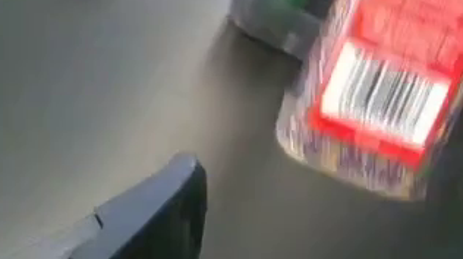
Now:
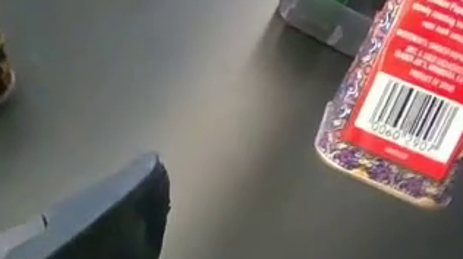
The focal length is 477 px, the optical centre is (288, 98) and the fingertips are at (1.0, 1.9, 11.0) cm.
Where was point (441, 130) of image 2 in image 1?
[415, 112]
